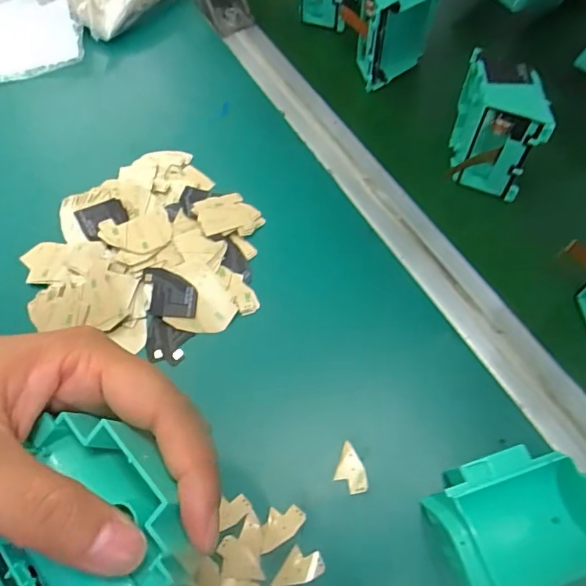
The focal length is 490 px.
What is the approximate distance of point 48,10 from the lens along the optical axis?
0.454 meters

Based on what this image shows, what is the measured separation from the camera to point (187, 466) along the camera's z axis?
156 millimetres

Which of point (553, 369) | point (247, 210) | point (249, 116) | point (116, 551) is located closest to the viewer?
point (116, 551)

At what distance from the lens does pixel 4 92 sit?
42.5 cm

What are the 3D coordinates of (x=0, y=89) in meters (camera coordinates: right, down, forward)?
(-0.252, -0.175, 0.425)

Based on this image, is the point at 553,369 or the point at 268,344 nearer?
the point at 553,369

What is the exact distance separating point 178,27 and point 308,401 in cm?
35.9

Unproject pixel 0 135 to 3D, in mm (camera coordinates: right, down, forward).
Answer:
(-254, -137, 428)

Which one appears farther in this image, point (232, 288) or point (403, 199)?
point (403, 199)

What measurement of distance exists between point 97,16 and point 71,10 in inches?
1.08

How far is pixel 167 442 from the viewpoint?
15.9cm

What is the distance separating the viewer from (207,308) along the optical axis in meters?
0.310

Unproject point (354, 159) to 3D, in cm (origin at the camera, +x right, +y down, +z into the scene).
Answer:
(4.7, -10.2, 37.6)

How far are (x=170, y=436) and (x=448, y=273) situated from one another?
23.0cm

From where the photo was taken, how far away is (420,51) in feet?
1.399

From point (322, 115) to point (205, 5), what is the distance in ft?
0.557

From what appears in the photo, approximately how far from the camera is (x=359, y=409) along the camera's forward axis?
1.132ft

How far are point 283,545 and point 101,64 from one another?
0.416m

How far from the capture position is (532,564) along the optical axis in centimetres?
23.5

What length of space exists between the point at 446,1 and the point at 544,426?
0.395 metres

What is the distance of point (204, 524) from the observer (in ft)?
0.494

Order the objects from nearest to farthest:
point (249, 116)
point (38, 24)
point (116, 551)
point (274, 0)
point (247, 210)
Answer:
1. point (116, 551)
2. point (247, 210)
3. point (249, 116)
4. point (38, 24)
5. point (274, 0)

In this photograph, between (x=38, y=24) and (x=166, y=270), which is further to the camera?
(x=38, y=24)
